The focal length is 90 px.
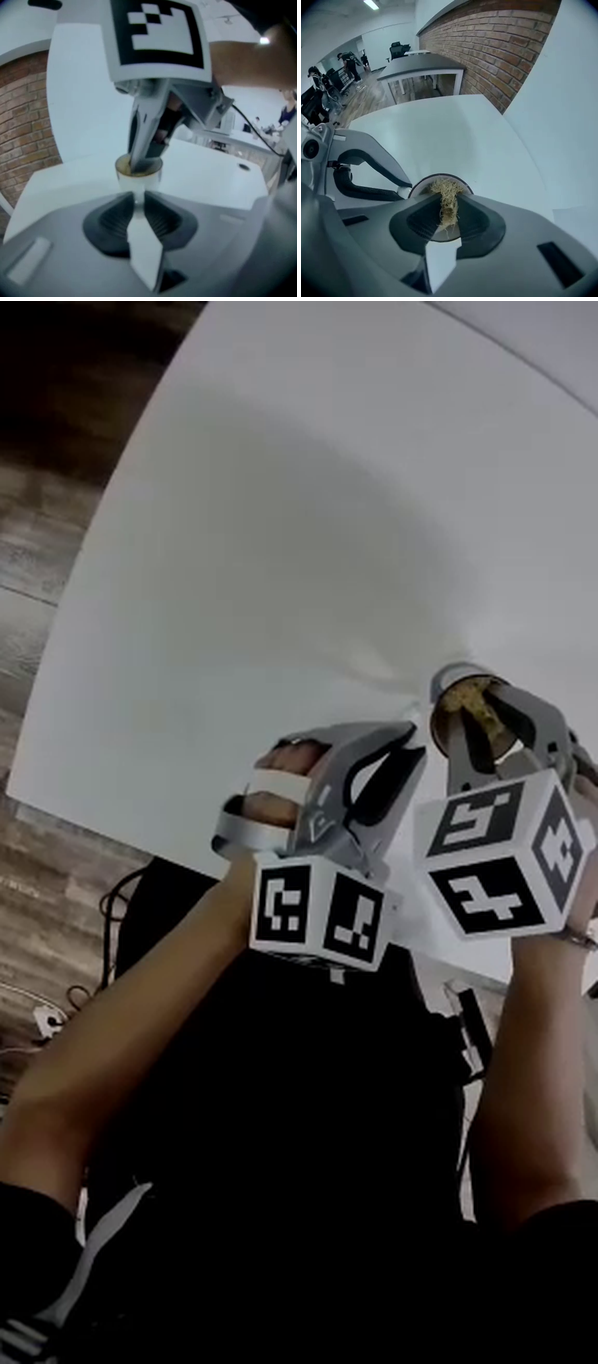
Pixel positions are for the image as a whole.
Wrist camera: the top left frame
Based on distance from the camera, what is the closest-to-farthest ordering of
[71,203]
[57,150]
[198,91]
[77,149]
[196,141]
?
[198,91] < [71,203] < [77,149] < [57,150] < [196,141]

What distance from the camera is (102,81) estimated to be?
29.5 centimetres

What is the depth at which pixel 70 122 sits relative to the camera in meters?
0.266

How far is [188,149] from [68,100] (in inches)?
22.72

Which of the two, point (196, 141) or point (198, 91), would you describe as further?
point (196, 141)

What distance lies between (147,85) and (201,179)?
0.264m

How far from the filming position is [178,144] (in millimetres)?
495

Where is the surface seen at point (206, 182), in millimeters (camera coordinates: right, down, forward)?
(167, 93, 221)

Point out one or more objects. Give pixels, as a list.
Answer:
- small clear cup (139, 177)

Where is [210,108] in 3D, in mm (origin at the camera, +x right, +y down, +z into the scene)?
(61, -38, 74)

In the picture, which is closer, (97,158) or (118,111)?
(97,158)

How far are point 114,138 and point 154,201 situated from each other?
1.327 ft

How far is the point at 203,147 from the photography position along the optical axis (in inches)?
17.33

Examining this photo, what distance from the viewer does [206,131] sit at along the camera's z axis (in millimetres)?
922

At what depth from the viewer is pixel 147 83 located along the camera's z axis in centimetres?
7.8

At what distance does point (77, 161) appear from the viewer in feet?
0.996

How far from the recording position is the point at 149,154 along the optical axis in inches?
4.38

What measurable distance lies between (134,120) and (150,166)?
7.5 centimetres
